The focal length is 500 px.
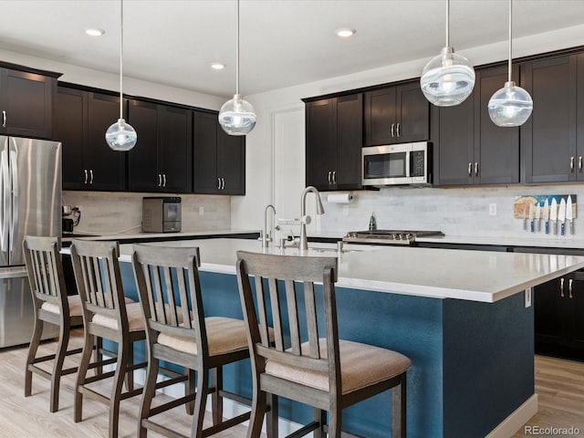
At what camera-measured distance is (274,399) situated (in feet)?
6.96

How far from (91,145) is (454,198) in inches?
146

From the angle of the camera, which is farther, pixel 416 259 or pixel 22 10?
pixel 22 10

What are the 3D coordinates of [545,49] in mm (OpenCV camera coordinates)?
(2209, -1477, 4395)

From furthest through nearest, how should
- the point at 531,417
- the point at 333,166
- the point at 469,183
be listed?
the point at 333,166, the point at 469,183, the point at 531,417

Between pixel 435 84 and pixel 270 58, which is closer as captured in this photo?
pixel 435 84

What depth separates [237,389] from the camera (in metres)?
2.72

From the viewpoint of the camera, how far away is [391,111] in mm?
5047

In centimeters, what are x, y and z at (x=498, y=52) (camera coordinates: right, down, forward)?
(191, -154, 466)

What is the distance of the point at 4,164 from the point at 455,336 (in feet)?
12.2

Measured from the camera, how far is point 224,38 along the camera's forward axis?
4562 millimetres

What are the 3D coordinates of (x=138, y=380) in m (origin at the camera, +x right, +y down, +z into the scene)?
(-1.02, 1.07, 3.34)

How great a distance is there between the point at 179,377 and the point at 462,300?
5.12ft

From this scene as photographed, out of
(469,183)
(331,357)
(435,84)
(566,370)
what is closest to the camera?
(331,357)

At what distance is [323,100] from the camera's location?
5.61m

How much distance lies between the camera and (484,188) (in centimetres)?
480

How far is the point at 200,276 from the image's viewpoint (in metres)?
2.95

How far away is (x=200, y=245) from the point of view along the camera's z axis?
3.46 metres

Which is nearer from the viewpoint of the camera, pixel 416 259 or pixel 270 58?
pixel 416 259

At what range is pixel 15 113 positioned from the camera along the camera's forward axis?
428 centimetres

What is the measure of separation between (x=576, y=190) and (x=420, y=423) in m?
3.12

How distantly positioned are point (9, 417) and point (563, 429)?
2.96 m

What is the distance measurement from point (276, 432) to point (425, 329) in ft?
2.50
